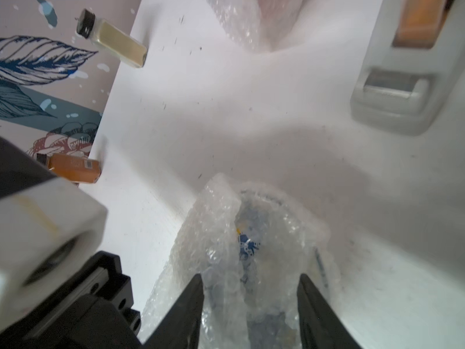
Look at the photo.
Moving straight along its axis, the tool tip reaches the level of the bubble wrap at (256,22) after 12.7cm.
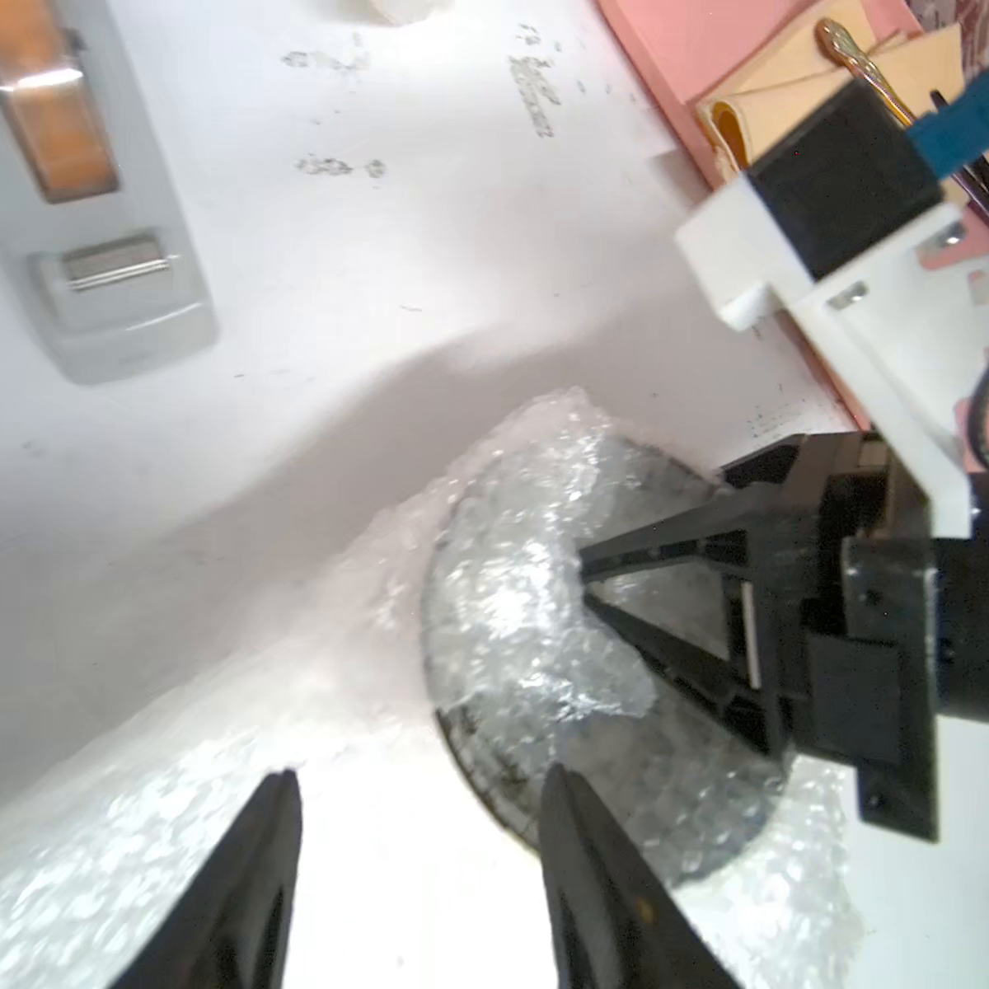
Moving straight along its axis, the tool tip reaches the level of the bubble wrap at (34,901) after 2.3cm.
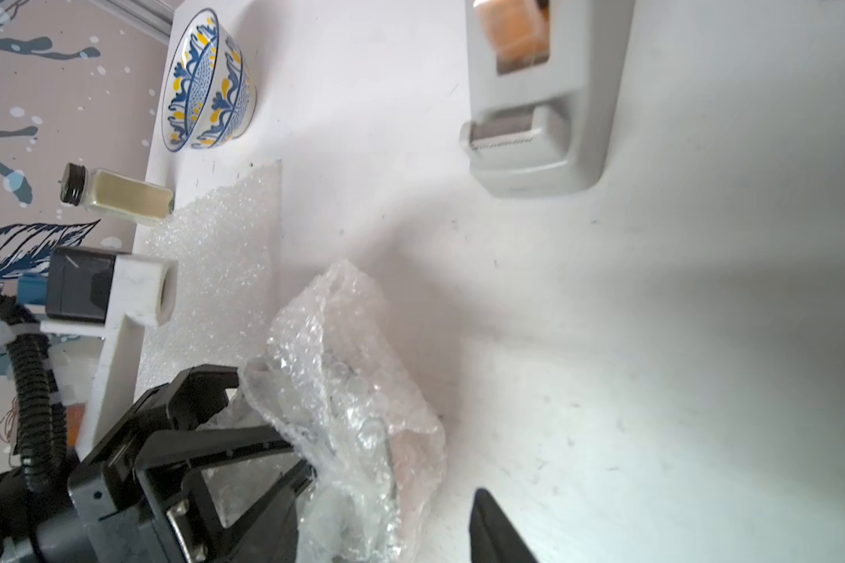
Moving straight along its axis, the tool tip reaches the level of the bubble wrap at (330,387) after 5.4cm.
